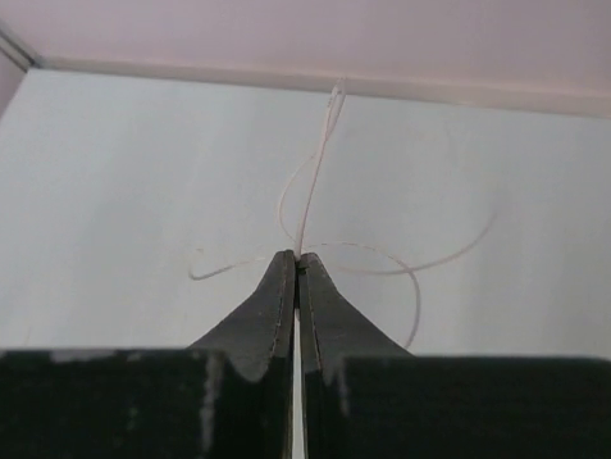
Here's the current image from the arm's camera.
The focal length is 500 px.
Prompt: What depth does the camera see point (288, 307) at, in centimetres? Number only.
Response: 10.4

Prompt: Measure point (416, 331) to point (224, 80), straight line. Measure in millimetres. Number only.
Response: 419

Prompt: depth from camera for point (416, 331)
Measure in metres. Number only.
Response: 0.486

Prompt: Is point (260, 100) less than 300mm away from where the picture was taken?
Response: Nope.

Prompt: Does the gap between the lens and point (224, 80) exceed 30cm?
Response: Yep.

